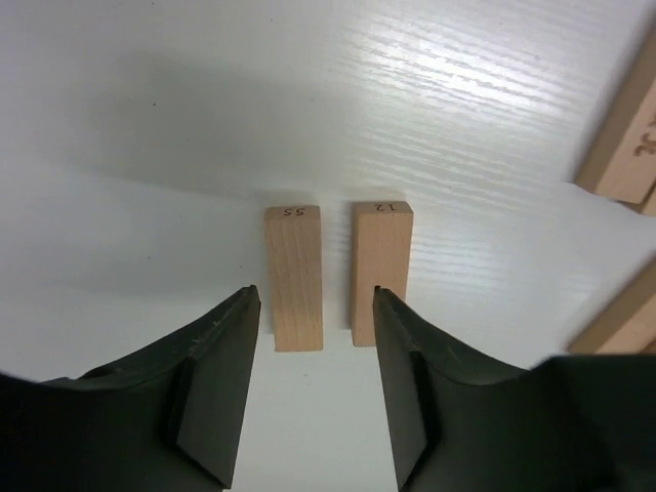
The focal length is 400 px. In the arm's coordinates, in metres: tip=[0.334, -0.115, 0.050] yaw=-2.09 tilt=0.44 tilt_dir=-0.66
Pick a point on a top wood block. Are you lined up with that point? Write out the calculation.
Top wood block: at (618, 171)
Going straight down, the gripper lands at: (311, 255)
Gap right in the image ≈ 0.131 m
Gap up in the image ≈ 0.036 m
Image right, in the arm's axes = (cos(yaw), sin(yaw)) = (cos(-2.09), sin(-2.09)) = (-0.496, -0.868)
Image up, in the arm's axes = (-sin(yaw), cos(yaw)) = (0.868, -0.496)
Move = gap right × image right + gap up × image up = 0.131 × (-0.496, -0.868) + 0.036 × (0.868, -0.496) = (-0.034, -0.132) m
Target = tip + move = (0.334, -0.115) + (-0.034, -0.132) = (0.300, -0.247) m
Length of the move = √((-0.034)² + (-0.132)²) = 0.136 m
Lined up (within 0.02 m)? 0.136 ≥ 0.02, so no
